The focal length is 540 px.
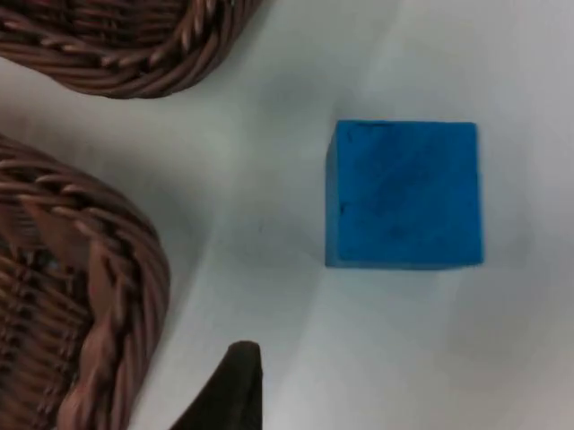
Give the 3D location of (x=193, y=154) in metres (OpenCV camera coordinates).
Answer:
(-0.040, -0.033, 0.236)

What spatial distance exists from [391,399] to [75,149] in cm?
16.8

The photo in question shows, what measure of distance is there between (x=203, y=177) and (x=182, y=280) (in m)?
0.04

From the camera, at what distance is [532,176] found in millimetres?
238

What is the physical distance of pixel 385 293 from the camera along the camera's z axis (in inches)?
8.95

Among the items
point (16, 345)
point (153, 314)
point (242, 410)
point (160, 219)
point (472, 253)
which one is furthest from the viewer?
point (160, 219)

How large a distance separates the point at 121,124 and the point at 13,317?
9.0 centimetres

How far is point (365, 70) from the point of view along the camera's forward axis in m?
0.24

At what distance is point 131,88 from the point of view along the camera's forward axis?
0.555 ft

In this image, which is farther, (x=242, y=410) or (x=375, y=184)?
(x=375, y=184)

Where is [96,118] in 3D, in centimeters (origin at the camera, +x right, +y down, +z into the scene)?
(-8.2, -4.8, 23.8)

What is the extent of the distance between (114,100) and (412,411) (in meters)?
0.18

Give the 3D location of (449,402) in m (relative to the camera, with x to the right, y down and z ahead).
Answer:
(0.066, 0.069, 0.220)

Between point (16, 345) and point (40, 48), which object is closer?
point (40, 48)

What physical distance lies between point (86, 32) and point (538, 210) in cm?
20.3

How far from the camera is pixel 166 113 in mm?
239

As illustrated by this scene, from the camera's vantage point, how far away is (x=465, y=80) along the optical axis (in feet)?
0.80

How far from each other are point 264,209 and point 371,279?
54mm

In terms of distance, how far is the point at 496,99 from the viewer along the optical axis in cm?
24.4

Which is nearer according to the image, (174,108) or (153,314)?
(153,314)

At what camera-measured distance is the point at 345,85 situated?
0.798ft

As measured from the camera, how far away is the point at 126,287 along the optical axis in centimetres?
16.0

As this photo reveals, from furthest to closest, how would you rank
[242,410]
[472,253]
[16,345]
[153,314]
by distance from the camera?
1. [16,345]
2. [472,253]
3. [153,314]
4. [242,410]
